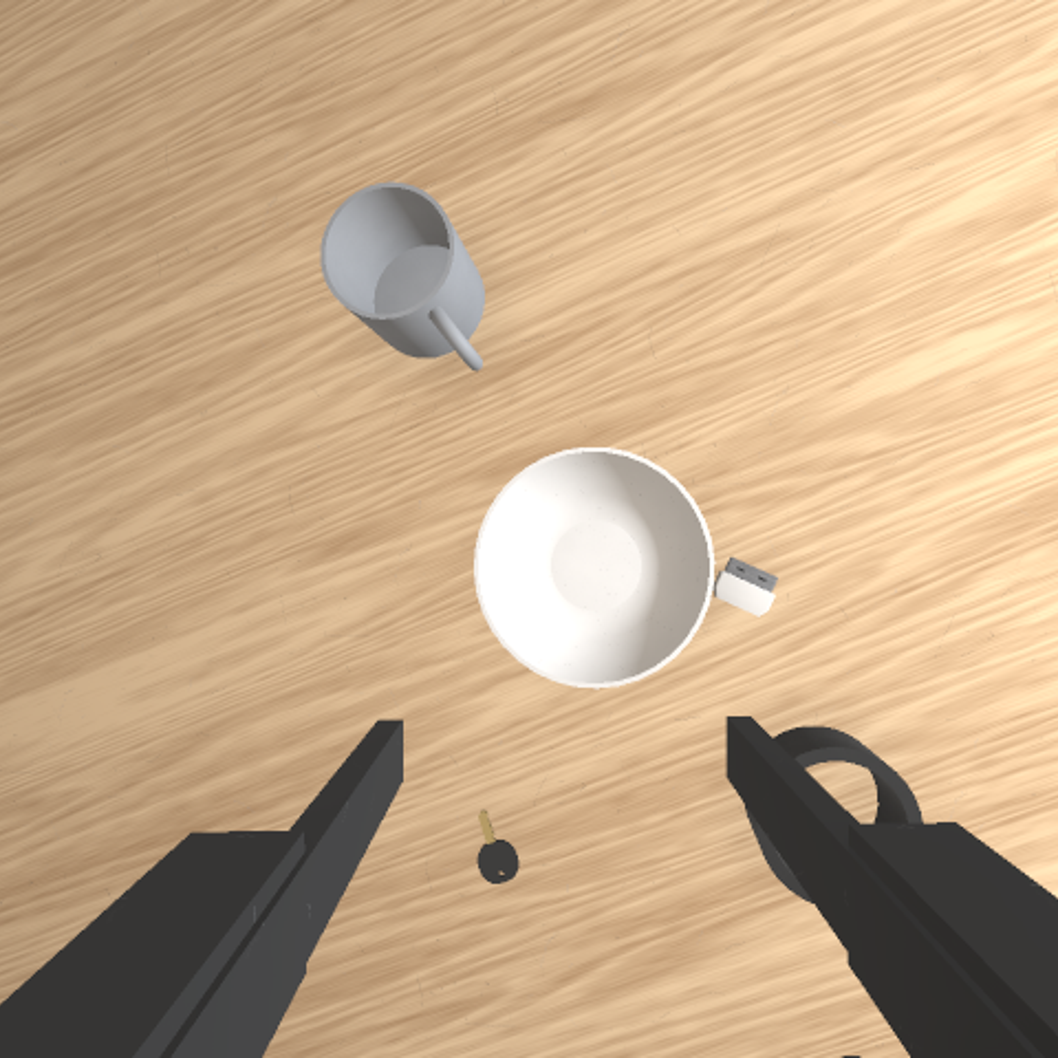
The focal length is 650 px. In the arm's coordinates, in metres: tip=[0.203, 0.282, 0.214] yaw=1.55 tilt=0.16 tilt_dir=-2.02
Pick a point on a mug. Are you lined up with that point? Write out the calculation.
Mug: at (400, 267)
Going straight down, the gripper lands at: (611, 622)
Offset right in the image ≈ -0.149 m
Offset up in the image ≈ 0.252 m
Image right, in the arm's axes = (cos(yaw), sin(yaw)) = (cos(1.55), sin(1.55)) = (0.021, 1.000)
Image up, in the arm's axes = (-sin(yaw), cos(yaw)) = (-1.000, 0.021)
Move = offset right · image right + offset up · image up = -0.149 · (0.021, 1.000) + 0.252 · (-1.000, 0.021) = (-0.255, -0.144) m
Goal = tip + move = (0.203, 0.282) + (-0.255, -0.144) = (-0.052, 0.138) m
Length of the move = √((-0.255)² + (-0.144)²) = 0.293 m
Lined up (within 0.02 m)? 0.293 ≥ 0.02, so no
